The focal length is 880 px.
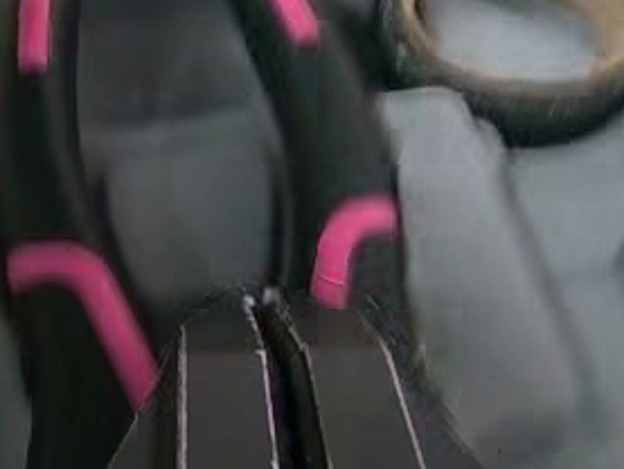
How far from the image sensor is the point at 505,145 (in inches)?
5.48

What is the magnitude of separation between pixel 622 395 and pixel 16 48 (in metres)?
0.092

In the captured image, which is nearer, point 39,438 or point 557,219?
point 39,438

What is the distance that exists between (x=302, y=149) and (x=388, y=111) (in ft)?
0.061

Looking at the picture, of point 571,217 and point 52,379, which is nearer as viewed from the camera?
point 52,379

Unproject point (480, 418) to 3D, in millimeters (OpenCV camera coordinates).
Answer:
(20, 23, 113)

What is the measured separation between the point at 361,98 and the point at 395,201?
0.017 metres

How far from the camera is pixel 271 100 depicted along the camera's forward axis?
132mm

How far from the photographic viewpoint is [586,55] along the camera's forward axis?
0.480 feet

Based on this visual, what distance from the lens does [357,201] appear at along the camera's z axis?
0.118 metres

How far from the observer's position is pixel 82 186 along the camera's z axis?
0.375ft

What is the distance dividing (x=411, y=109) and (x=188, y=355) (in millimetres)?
70

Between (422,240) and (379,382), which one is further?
(422,240)

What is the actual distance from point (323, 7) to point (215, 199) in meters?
0.033

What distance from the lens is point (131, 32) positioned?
14.1 centimetres

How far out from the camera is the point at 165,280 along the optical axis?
0.125 metres

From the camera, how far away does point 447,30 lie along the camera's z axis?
0.148 m

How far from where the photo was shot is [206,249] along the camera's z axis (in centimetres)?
12.8

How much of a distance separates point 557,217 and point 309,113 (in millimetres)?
38

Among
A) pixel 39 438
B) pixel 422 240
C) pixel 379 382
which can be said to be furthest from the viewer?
pixel 422 240

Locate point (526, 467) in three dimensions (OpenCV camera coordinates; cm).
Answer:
(2.5, 2.8, 11.1)

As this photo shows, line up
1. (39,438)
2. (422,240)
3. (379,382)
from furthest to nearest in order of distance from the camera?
(422,240) > (39,438) > (379,382)

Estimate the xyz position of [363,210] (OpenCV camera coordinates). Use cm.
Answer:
(0.6, -0.3, 11.8)
